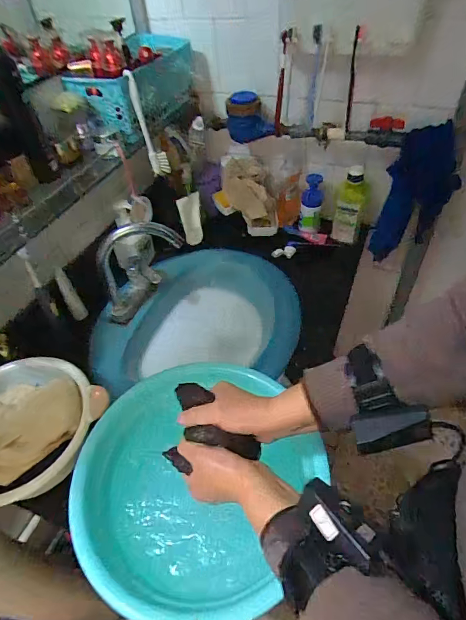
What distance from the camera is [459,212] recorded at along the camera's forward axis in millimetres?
893

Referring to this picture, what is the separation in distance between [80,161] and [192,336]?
1.377 feet

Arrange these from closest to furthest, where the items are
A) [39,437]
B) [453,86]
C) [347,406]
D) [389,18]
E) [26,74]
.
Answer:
1. [347,406]
2. [39,437]
3. [389,18]
4. [26,74]
5. [453,86]

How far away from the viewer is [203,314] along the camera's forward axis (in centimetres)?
90.5

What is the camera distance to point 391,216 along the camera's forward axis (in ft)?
3.009

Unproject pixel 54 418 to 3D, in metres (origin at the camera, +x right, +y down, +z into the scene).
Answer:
(-0.274, 0.167, 0.592)

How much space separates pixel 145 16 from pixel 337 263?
2.364ft

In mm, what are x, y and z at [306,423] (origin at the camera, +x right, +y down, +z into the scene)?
(79, 122, 415)

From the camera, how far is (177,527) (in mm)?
515

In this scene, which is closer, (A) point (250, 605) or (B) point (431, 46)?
(A) point (250, 605)

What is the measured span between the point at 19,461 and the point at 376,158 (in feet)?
2.886

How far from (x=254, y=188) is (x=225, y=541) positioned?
2.500 ft

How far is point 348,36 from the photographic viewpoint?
698 mm

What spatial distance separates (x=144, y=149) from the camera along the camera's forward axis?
0.771 metres

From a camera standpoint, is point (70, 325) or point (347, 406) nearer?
point (347, 406)

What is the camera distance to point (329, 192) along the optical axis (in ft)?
3.048

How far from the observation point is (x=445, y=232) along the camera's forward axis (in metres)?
0.926

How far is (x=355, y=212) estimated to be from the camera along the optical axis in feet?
3.053

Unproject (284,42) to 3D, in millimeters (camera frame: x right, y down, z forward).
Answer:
(97, -503, 725)

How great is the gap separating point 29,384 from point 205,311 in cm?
40.0

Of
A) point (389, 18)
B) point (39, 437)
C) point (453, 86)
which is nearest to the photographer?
point (39, 437)

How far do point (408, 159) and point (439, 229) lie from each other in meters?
0.203
